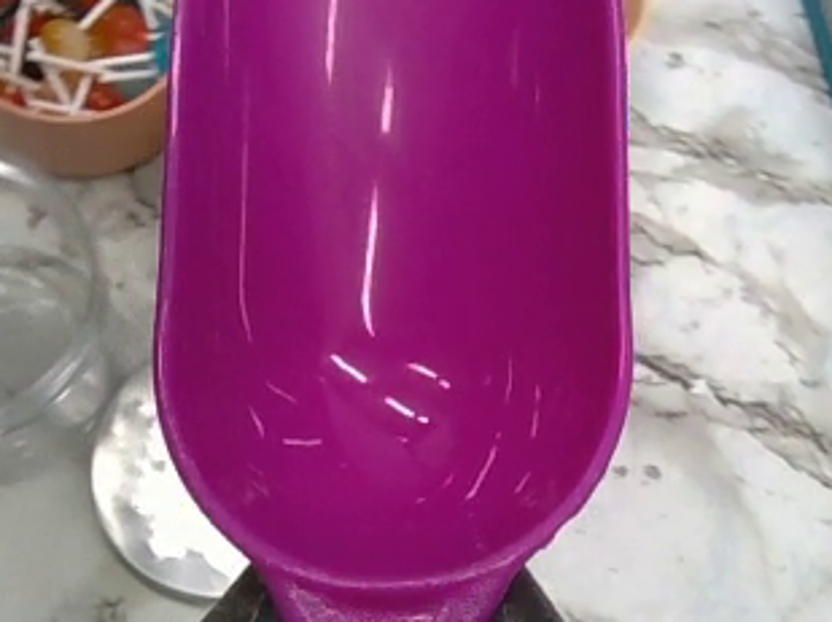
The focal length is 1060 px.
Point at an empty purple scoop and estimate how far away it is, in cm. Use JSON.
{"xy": [397, 187], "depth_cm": 14.4}
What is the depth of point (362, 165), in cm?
14.5
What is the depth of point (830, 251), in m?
0.41
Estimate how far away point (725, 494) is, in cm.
37.2
